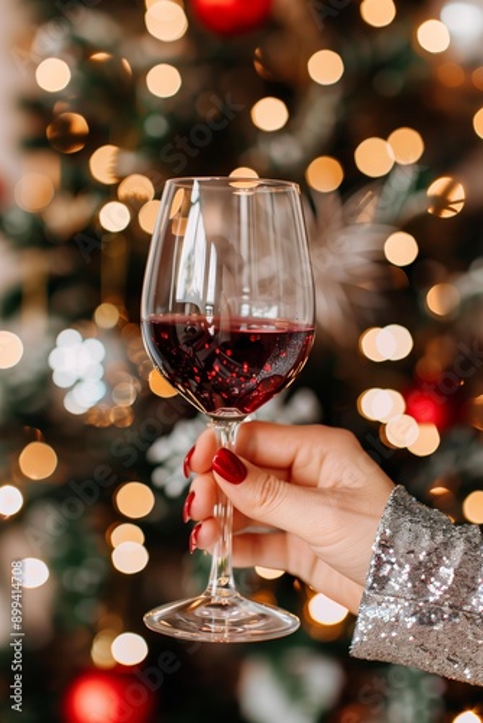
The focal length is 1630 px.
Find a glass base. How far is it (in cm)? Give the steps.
Position in the image: (221, 619)
Edges: (145, 616), (300, 622)
Span in the image = sqrt((300 - 145)**2 + (622 - 616)**2) = 155 px
True span ~ 7.5 cm
Depth = focal length * true span / span in the image = 1630 * 7.5 / 155 = 78.9 cm
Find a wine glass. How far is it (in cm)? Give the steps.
Position in the image: (229, 346)
Edges: (220, 641), (233, 177)
Span in the image = sqrt((233 - 220)**2 + (641 - 177)**2) = 464 px
True span ~ 21.4 cm
Depth = focal length * true span / span in the image = 1630 * 21.4 / 464 = 75.2 cm
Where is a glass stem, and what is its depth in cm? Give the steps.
Position in the image: (224, 521)
Edges: (220, 596), (226, 420)
Span in the image = sqrt((226 - 220)**2 + (596 - 420)**2) = 176 px
True span ~ 8.7 cm
Depth = focal length * true span / span in the image = 1630 * 8.7 / 176 = 80.6 cm
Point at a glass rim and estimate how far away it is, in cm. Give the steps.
Position in the image: (233, 181)
Edges: (167, 180), (298, 184)
Span in the image = sqrt((298 - 167)**2 + (184 - 180)**2) = 131 px
True span ~ 6.1 cm
Depth = focal length * true span / span in the image = 1630 * 6.1 / 131 = 75.9 cm
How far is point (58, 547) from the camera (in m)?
1.188
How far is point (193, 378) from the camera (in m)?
0.766
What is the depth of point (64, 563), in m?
1.179
